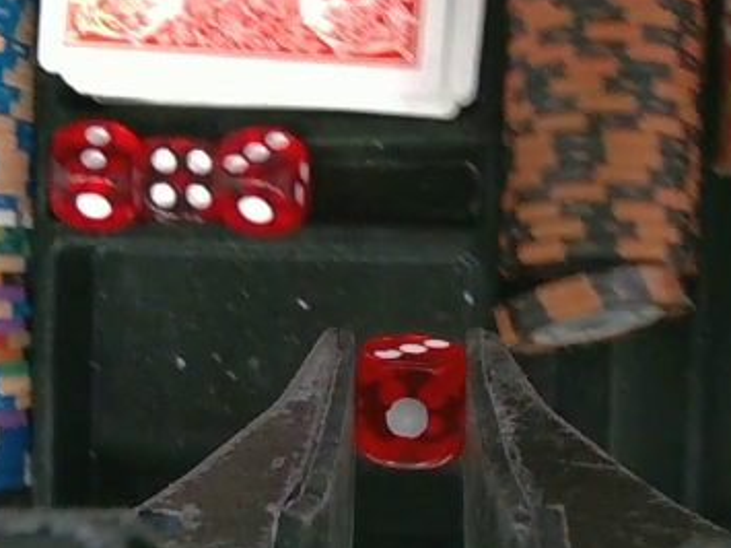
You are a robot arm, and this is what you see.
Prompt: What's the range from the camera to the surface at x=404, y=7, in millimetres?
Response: 185 mm

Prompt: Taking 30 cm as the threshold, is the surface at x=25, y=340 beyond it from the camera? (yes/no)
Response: no

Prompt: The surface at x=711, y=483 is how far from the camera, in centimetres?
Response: 20 cm

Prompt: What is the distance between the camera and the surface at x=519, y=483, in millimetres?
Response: 84 mm

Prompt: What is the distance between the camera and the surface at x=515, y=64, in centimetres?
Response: 18 cm

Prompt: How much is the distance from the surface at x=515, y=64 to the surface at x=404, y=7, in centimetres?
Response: 3 cm

